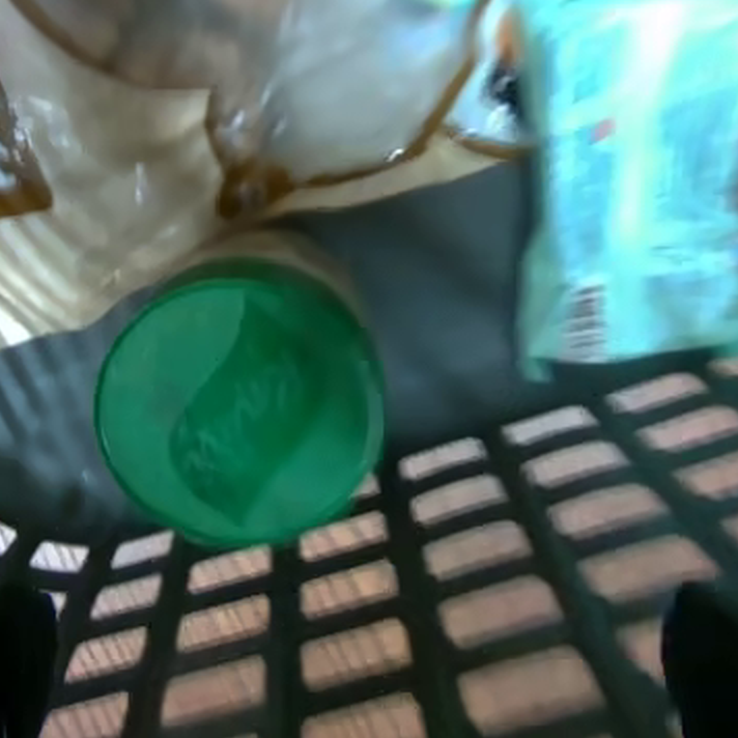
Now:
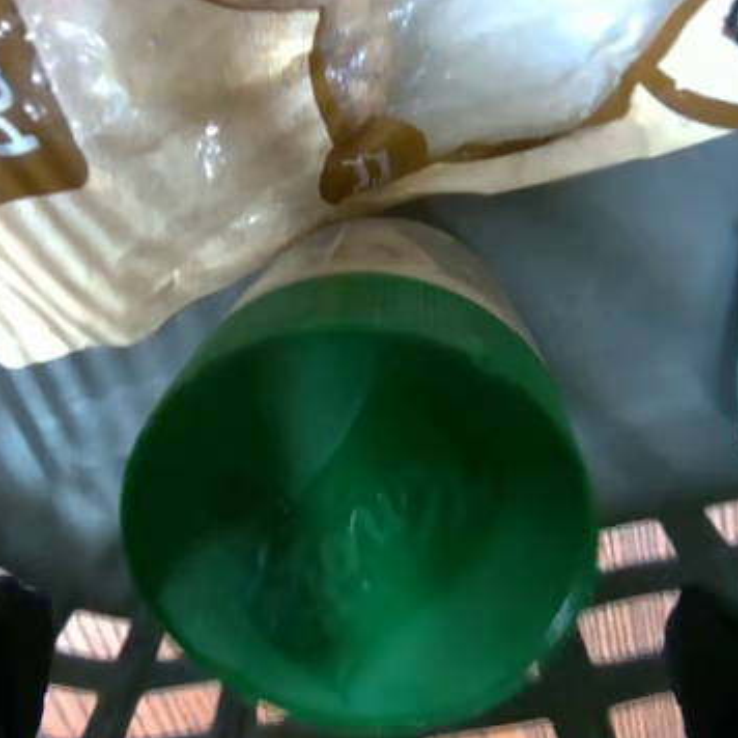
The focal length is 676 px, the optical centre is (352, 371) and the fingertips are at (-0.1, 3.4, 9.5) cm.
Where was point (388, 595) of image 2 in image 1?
[263, 453]
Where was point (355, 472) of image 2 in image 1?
[237, 374]
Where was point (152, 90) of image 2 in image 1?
[98, 144]
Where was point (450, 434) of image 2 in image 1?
[291, 347]
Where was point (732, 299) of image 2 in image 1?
[511, 278]
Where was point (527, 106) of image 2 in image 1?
[359, 148]
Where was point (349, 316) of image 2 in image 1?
[228, 281]
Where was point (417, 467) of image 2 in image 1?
[272, 365]
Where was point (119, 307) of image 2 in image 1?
[73, 299]
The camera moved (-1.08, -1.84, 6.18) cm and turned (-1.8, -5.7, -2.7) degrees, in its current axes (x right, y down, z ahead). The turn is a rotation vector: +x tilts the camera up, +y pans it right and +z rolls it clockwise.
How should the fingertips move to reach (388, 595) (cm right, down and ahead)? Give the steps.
Same point in image 1: (263, 453)
Lens distortion: small
With the camera's turn undone = (263, 453) rotated by (1.8, 5.7, 2.7) degrees = (328, 428)
Parallax in y = 428 - 595 = -167 px
Pixels from centre = 428 - 371 = 57 px
Depth = (focal length * move down - pixels from centre * move ahead) / parallax = (676 * (-1.84) - 57 * 6.18) / (-167) = (-1243.84 - 352.26) / (-167) = -1596.1 / (-167) = 9.6 cm
Right of the camera = (x - centre x) * depth / focal length = (388 - 352) * 9.6 / 676 = 0.5 cm
Down from the camera = (y - centre y) * depth / focal length = (595 - 371) * 9.6 / 676 = 3.2 cm
Offset = (right, down, depth) - fingertips = (0.5, 3.2, 9.6) - (-0.1, 3.4, 9.5) = (0.6, -0.2, 0.1) cm
If I closed now, would that point be between the fingertips? yes
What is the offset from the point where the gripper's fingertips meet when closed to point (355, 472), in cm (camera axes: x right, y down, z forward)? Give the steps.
Same point in image 1: (237, 374)
Lens distortion: small
With the camera's turn undone = (237, 374) rotated by (1.8, 5.7, 2.7) degrees = (306, 349)
Parallax in y = 349 - 472 = -123 px
Pixels from centre = 349 - 371 = -22 px
Depth = (focal length * move down - pixels from centre * move ahead) / parallax = (676 * (-1.84) - (-22) * 6.18) / (-123) = (-1243.84 - (-135.96)) / (-123) = -1107.88 / (-123) = 9.0 cm
Right of the camera = (x - centre x) * depth / focal length = (355 - 352) * 9.0 / 676 = 0.0 cm
Down from the camera = (y - centre y) * depth / focal length = (472 - 371) * 9.0 / 676 = 1.3 cm
Offset = (right, down, depth) - fingertips = (0.0, 1.3, 9.0) - (-0.1, 3.4, 9.5) = (0.1, -2.1, -0.5) cm
If I closed now, would that point be between the fingertips? no
